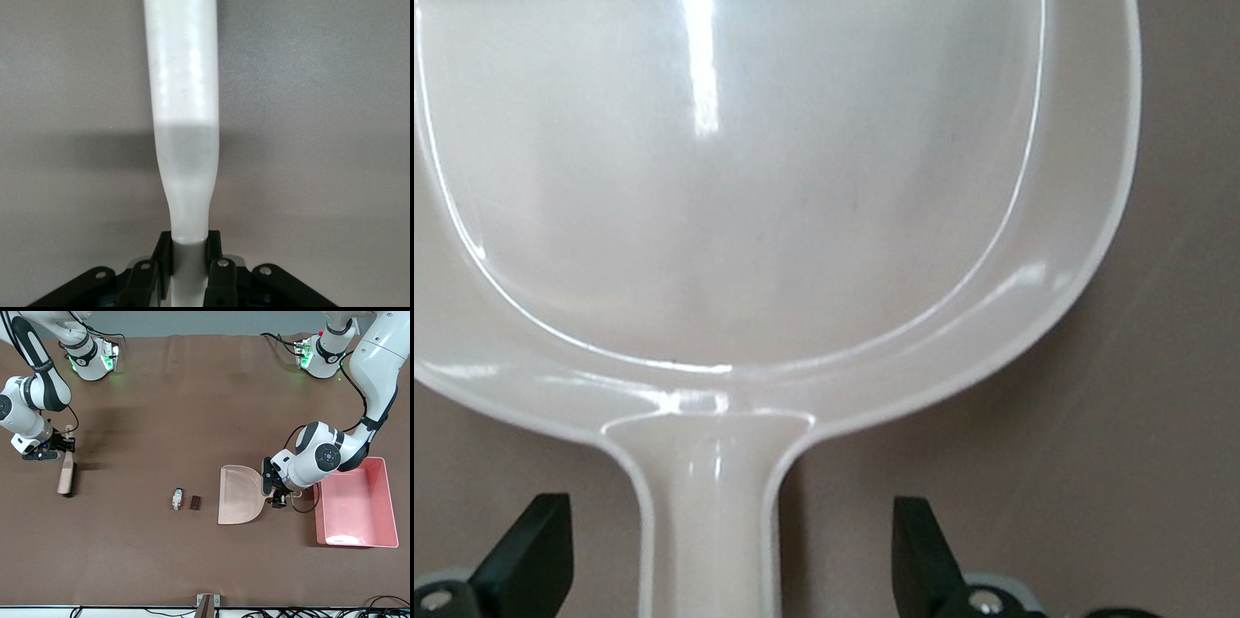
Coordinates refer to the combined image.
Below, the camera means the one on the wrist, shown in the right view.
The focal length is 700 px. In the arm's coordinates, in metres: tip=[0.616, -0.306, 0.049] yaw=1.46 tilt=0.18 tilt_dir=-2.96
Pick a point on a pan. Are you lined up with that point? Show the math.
Pan: pixel (716, 172)
Spot straight below the gripper: (733, 539)
Gap right in the picture ≈ -0.008 m
Gap up in the picture ≈ 0.103 m
Picture right, in the arm's axes = (cos(yaw), sin(yaw)) = (cos(1.46), sin(1.46)) = (0.111, 0.994)
Picture up, in the arm's axes = (-sin(yaw), cos(yaw)) = (-0.994, 0.111)
Move = gap right · picture right + gap up · picture up = -0.008 · (0.111, 0.994) + 0.103 · (-0.994, 0.111) = (-0.103, 0.003) m
Target = tip + move = (0.616, -0.306) + (-0.103, 0.003) = (0.513, -0.303) m
Distance to move = √((-0.103)² + 0.003²) = 0.103 m
Lined up (within 0.02 m)? 0.103 ≥ 0.02, so no
